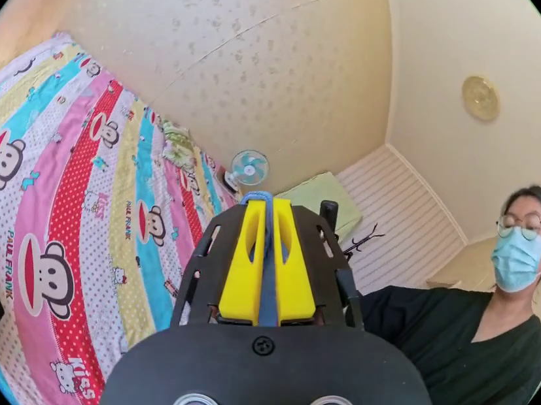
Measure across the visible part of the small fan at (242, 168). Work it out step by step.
Real size ~ 33.7 cm
Opposite edges: (232, 162), (262, 181)
Size in pixels = sqrt((262 - 232)**2 + (181 - 162)**2) = 36 px
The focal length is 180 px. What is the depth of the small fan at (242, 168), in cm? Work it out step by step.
Depth = focal length * real size / size in pixels = 180 * 33.7 / 36 = 168.5 cm
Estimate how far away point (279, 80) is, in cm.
139.7
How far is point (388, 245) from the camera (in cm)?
226.8
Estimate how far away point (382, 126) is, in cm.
245.4
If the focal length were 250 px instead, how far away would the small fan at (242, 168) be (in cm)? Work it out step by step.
Depth = focal length * real size / size in pixels = 250 * 33.7 / 36 = 234.0 cm
